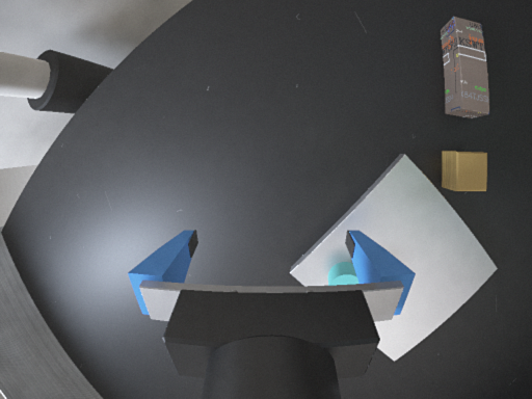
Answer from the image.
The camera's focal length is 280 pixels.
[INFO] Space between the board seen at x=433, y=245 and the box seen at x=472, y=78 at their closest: 6.0 centimeters
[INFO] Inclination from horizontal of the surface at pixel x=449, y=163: 90°
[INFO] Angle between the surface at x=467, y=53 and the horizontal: 0°
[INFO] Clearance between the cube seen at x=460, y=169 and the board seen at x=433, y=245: 0.8 centimeters
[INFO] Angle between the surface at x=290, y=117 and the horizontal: 0°
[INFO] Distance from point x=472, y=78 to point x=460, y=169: 7.8 centimeters
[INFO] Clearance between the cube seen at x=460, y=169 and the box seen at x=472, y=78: 3.2 centimeters
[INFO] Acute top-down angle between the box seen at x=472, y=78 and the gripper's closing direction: 88°
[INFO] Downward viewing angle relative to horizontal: 75°
